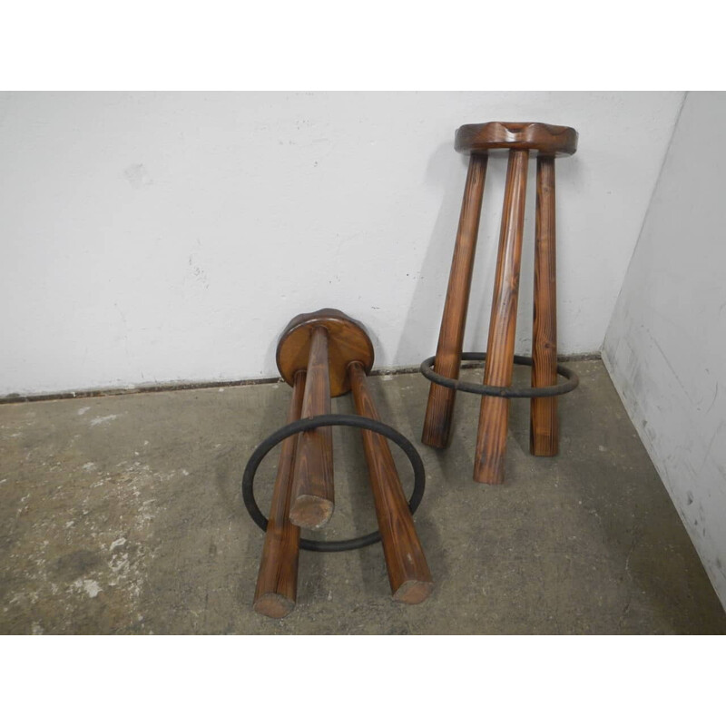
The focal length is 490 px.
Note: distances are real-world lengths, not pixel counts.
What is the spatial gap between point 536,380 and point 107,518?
1.27m

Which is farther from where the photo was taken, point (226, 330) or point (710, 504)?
point (226, 330)

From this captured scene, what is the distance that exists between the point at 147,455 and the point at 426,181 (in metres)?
1.21

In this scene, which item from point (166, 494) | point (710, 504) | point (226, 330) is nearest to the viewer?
point (710, 504)

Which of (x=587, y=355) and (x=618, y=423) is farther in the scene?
(x=587, y=355)

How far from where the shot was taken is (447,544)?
4.06ft

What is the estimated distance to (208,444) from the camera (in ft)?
5.15

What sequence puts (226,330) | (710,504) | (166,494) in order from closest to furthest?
1. (710,504)
2. (166,494)
3. (226,330)

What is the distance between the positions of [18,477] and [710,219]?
6.72ft

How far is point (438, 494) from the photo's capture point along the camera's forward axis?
1376 millimetres

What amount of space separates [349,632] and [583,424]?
3.27ft

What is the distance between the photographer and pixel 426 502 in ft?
4.43

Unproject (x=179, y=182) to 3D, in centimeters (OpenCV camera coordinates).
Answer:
(-55, -54, 148)

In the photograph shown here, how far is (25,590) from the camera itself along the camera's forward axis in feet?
3.75

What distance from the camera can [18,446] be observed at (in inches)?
62.4

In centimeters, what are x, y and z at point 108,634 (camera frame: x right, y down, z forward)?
(-54, 58, 105)

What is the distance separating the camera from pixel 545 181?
4.54ft

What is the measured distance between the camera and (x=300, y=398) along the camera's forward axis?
1.47 meters

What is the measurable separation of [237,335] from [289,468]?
70 cm

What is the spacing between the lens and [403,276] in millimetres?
1694

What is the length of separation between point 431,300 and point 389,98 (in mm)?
656

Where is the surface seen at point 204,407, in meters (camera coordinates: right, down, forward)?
(-0.56, 0.16, 1.74)
